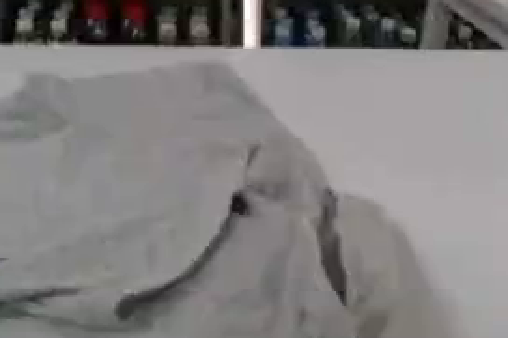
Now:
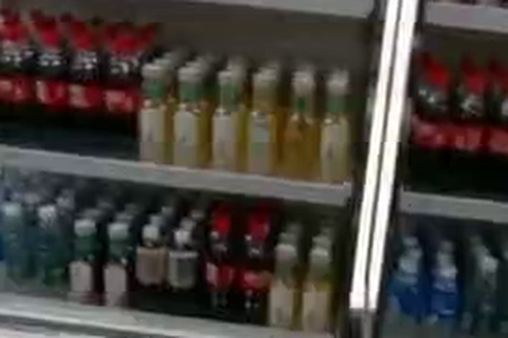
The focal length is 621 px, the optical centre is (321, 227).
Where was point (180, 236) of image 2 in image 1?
[56, 25]
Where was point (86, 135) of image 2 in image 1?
out of view
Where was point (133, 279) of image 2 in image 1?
hidden
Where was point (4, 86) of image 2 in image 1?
out of view
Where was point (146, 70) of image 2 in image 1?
out of view
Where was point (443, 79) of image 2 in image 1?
out of view
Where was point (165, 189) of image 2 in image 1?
out of view
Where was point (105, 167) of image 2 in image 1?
out of view
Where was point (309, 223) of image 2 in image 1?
[182, 5]
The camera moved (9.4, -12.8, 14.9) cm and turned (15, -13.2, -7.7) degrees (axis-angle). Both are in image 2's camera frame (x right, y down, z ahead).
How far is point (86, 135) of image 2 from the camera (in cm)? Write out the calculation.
In image 1: out of view, so can't triangulate
Depth ≈ 126.8 cm
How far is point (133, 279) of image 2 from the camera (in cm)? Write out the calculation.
In image 1: hidden, so can't triangulate
Depth ≈ 133.7 cm
